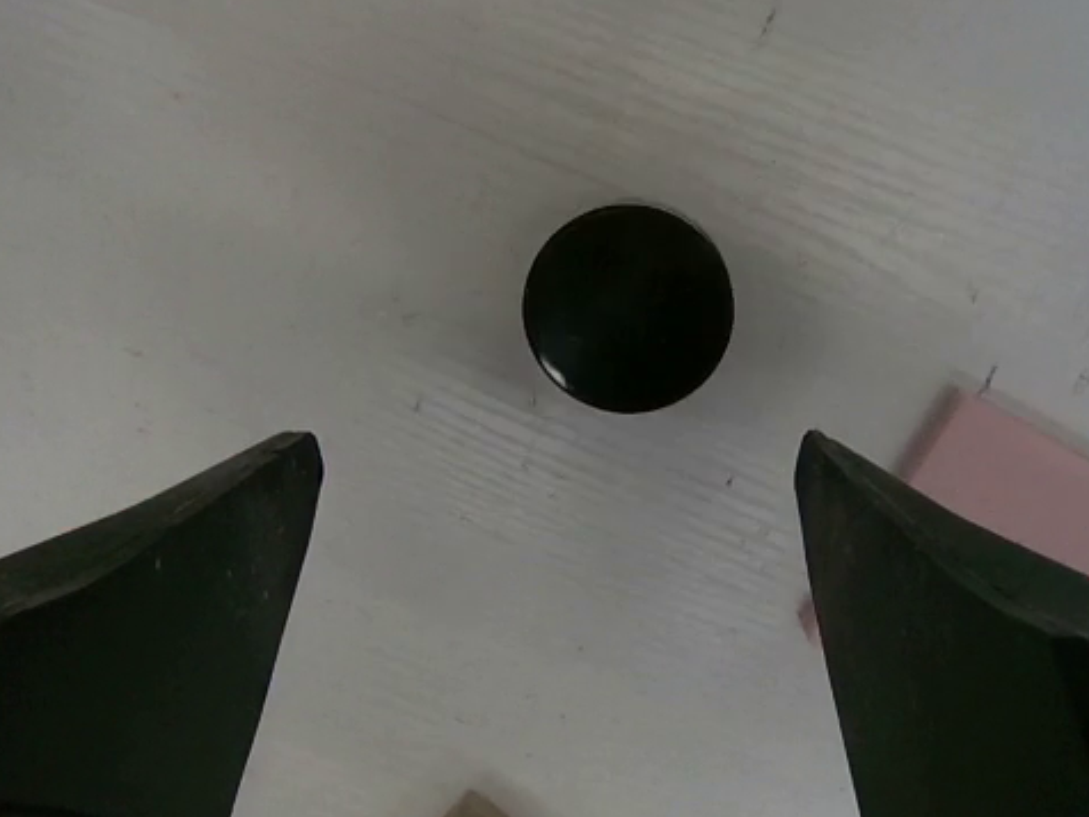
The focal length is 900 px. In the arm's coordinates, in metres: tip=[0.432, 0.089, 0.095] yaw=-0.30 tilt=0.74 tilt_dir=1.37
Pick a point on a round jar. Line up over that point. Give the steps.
Round jar: at (625, 310)
Going straight down, the gripper lands at: (584, 400)
Error right in the image ≈ 0.009 m
Error up in the image ≈ 0.019 m
Image right, in the arm's axes = (cos(yaw), sin(yaw)) = (cos(-0.30), sin(-0.30)) = (0.955, -0.296)
Image up, in the arm's axes = (-sin(yaw), cos(yaw)) = (0.296, 0.955)
Move = error right * image right + error up * image up = 0.009 * (0.955, -0.296) + 0.019 * (0.296, 0.955) = (0.014, 0.015) m
New position = tip + move = (0.432, 0.089) + (0.014, 0.015) = (0.446, 0.104) m
Length of the move = sqrt(0.014^2 + 0.015^2) = 0.021 m
Already lined up (within 0.02 m)? 0.021 >= 0.02, so no
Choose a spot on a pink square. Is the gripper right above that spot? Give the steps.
Pink square: at (1030, 484)
Going straight down, the gripper lands at: (584, 400)
Error right in the image ≈ 0.106 m
Error up in the image ≈ -0.024 m
Image right, in the arm's axes = (cos(yaw), sin(yaw)) = (cos(-0.30), sin(-0.30)) = (0.955, -0.296)
Image up, in the arm's axes = (-sin(yaw), cos(yaw)) = (0.296, 0.955)
Move = error right * image right + error up * image up = 0.106 * (0.955, -0.296) + (-0.024) * (0.296, 0.955) = (0.094, -0.054) m
New position = tip + move = (0.432, 0.089) + (0.094, -0.054) = (0.526, 0.035) m
Length of the move = sqrt(0.094^2 + (-0.054)^2) = 0.108 m
Lined up (within 0.02 m)? 0.108 >= 0.02, so no
